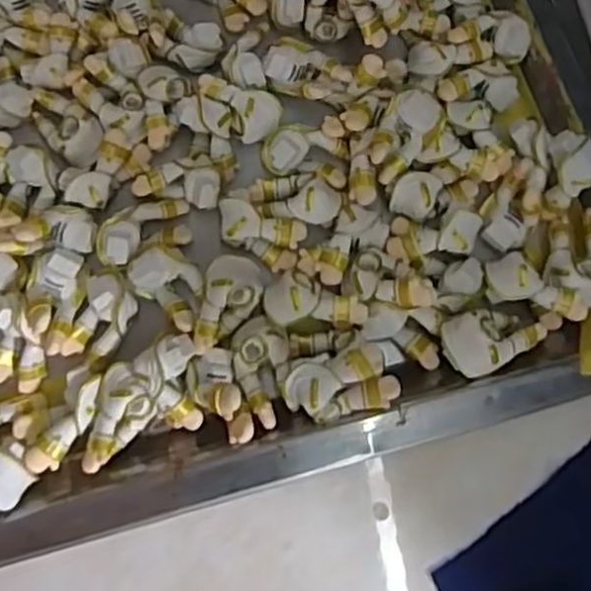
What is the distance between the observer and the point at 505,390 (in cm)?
22.7

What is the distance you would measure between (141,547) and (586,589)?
13.4 cm

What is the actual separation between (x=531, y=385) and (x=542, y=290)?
0.030m

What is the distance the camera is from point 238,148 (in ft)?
0.804

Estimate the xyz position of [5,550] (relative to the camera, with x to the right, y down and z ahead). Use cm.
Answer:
(-8.4, 7.0, 22.2)

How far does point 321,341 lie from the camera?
0.784 feet

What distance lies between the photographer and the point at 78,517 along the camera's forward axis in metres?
0.223

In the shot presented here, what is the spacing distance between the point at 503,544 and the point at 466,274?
3.23 inches

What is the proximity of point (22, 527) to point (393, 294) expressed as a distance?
128 millimetres

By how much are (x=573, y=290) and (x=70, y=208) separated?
6.62 inches

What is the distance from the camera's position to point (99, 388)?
0.753ft

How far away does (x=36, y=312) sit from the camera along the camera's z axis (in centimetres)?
22.2

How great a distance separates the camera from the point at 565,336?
0.244 metres

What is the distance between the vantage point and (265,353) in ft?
0.754

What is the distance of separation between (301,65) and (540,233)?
103 mm

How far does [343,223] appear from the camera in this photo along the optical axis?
231 millimetres

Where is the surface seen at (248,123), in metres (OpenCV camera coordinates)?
(-0.016, -0.061, 0.236)

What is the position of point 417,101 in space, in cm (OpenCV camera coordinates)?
(4.0, -6.5, 22.3)
